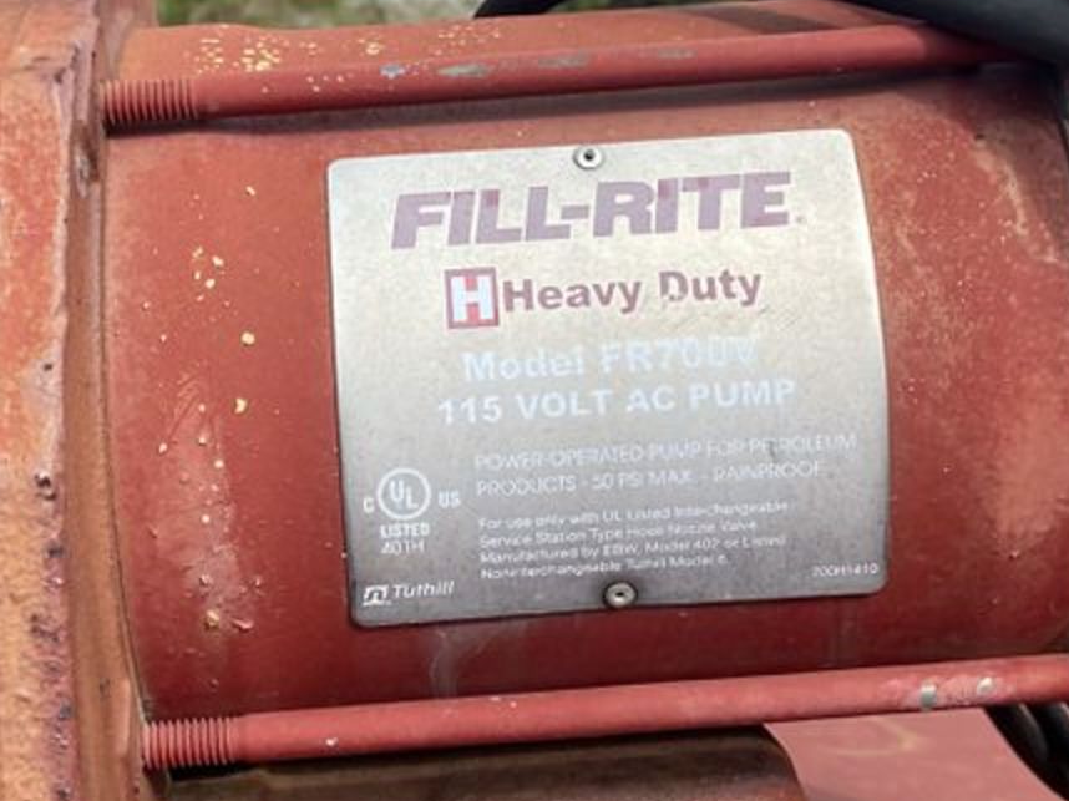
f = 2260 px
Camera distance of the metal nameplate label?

412 mm

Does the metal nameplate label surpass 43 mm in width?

Yes

